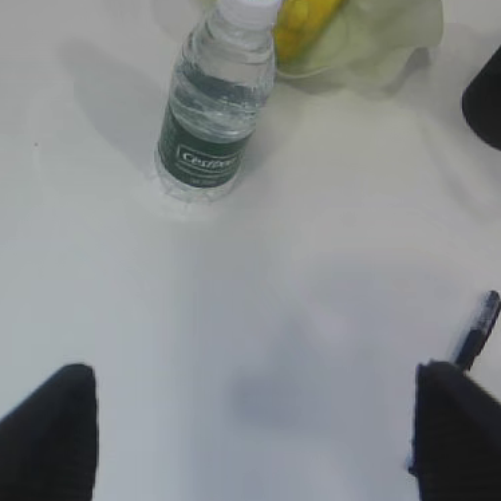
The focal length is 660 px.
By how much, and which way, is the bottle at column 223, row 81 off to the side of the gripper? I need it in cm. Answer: left 1.6 cm
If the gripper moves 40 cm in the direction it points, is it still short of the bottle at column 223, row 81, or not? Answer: no
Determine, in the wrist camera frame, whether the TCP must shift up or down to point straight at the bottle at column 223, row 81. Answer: up
